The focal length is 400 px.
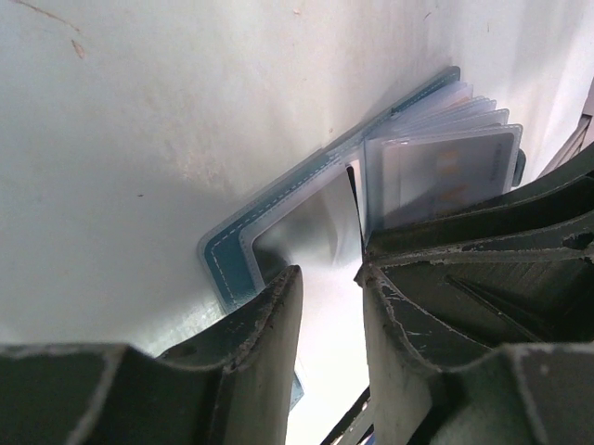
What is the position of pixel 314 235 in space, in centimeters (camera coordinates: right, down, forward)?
(0.7, 0.5, 16.0)

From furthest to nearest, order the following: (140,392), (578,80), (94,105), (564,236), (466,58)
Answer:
(578,80) > (466,58) > (564,236) > (94,105) > (140,392)

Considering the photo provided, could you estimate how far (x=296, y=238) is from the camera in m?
0.153

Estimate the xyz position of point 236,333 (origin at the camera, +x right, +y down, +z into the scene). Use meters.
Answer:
(-0.012, 0.023, 0.084)

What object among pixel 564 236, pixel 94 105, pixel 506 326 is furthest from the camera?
pixel 506 326

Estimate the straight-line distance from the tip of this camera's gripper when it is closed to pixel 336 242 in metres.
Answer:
0.028

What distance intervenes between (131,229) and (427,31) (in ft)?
0.473

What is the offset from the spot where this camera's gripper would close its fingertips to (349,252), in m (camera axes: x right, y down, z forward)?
(0.013, -0.004, 0.037)

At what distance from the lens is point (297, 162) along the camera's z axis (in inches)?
5.46

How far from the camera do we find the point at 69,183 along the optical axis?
89 millimetres

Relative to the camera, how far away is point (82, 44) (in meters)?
0.082

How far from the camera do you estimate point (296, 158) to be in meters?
0.138

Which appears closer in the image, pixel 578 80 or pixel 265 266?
pixel 265 266

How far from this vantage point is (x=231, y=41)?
0.341 ft

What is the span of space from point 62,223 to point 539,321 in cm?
15.9

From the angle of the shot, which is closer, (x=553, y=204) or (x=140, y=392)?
(x=140, y=392)

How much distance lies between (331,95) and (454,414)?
4.53 inches

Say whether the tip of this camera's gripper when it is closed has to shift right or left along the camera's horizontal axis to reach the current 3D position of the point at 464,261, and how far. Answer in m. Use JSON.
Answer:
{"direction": "right", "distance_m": 0.051}

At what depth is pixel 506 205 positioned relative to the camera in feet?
0.528

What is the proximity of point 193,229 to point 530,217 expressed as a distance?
0.133 m

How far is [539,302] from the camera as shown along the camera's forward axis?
144 millimetres

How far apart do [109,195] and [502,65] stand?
0.247 metres

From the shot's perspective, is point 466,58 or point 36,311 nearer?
point 36,311

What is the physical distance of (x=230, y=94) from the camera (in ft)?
0.360

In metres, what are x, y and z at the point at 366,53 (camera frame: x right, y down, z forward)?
(0.025, -0.062, 0.143)

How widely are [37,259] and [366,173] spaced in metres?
0.114

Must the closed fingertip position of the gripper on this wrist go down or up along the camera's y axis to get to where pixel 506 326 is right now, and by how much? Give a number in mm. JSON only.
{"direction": "down", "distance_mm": 23}
